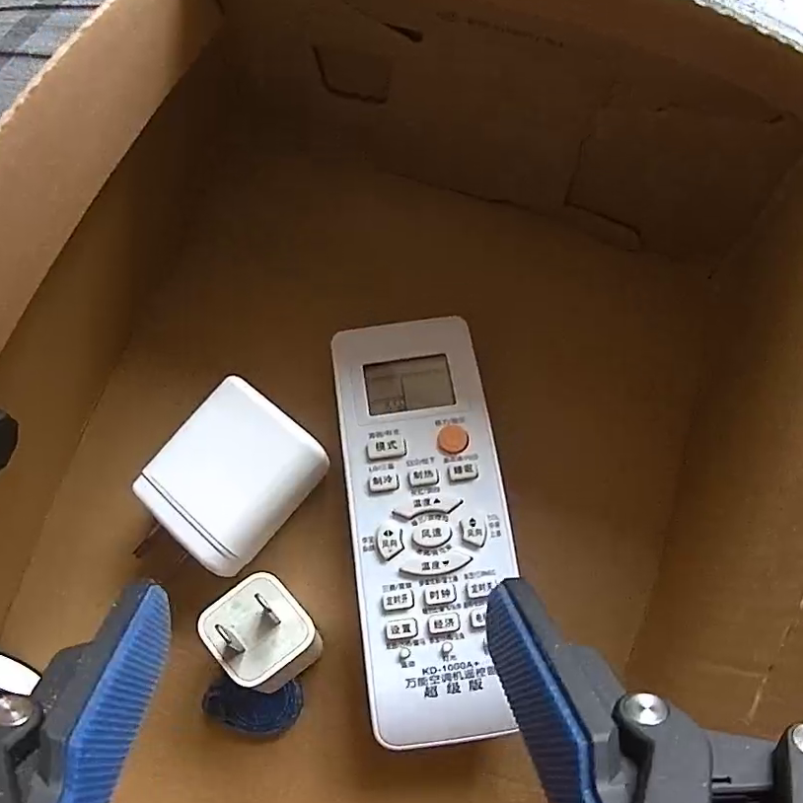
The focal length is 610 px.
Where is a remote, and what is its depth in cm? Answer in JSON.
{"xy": [427, 501], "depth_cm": 17.5}
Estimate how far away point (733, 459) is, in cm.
15.1
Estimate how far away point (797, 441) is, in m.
0.115
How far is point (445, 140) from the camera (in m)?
0.206
